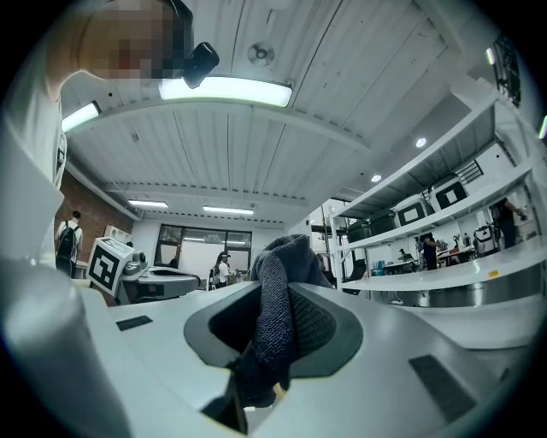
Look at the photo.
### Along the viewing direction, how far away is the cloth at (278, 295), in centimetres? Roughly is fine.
about 9 cm

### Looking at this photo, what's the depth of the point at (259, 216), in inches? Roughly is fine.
about 174 in

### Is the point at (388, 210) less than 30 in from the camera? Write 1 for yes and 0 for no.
0

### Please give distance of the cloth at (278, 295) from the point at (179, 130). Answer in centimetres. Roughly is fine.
about 229 cm

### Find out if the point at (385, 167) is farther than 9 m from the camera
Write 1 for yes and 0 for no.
0

